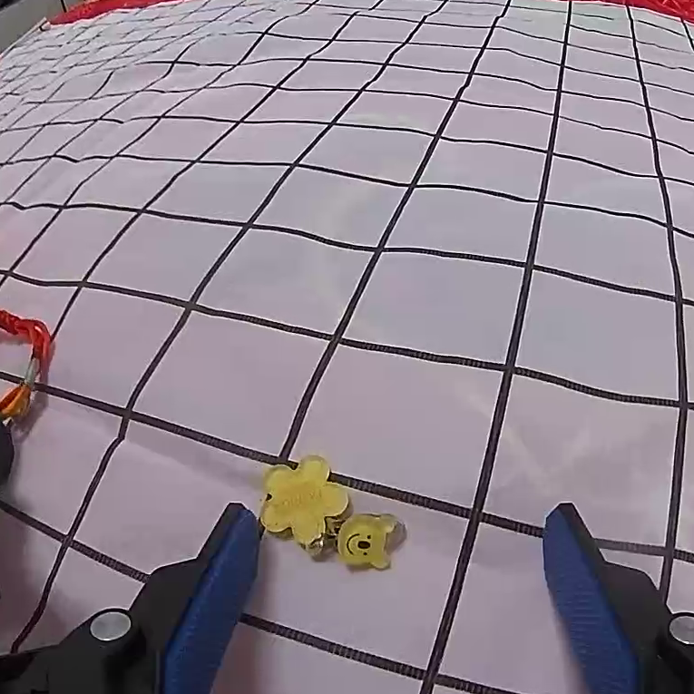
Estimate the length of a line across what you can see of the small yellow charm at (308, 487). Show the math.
Actual size ≈ 1.9 cm
Edges: (286, 532), (323, 459)
Size in the image = sqrt((323 - 286)^2 + (532 - 459)^2) = 82 px
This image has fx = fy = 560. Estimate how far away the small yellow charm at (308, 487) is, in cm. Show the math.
Depth = focal length * actual size / size in the image = 560 * 1.9 / 82 = 13.0 cm
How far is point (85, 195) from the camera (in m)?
0.20
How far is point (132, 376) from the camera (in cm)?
14.5
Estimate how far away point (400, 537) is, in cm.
11.8
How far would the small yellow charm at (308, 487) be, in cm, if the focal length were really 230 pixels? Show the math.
Depth = focal length * actual size / size in the image = 230 * 1.9 / 82 = 5.3 cm
